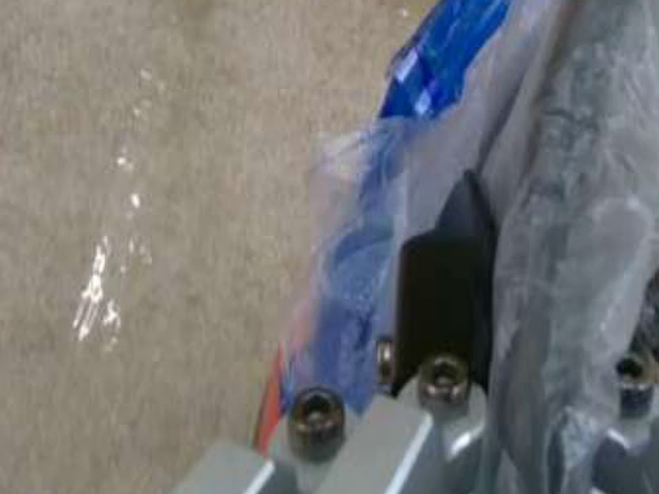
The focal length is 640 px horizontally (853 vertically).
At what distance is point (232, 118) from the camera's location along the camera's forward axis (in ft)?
2.00

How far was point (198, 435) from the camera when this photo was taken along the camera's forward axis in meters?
0.51

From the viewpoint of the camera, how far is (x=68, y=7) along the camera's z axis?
600 millimetres

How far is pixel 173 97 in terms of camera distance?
1.971 ft

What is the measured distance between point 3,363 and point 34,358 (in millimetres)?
19

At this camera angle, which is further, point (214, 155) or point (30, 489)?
point (214, 155)

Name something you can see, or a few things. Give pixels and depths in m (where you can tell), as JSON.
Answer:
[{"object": "floor", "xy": [3, 80], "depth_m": 0.560}, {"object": "trash bin", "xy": [591, 80]}]

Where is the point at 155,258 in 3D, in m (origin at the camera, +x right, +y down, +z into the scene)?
(-0.136, 0.007, 0.545)

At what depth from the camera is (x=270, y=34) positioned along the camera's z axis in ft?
2.15

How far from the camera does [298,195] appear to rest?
1.967ft

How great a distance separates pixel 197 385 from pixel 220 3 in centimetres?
29.1

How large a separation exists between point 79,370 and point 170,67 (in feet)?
0.72

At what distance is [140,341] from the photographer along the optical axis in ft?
1.71

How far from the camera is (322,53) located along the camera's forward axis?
2.193ft

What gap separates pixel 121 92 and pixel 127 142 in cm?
3.8

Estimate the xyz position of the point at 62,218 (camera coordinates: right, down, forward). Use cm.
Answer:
(-20.3, -1.7, 53.7)
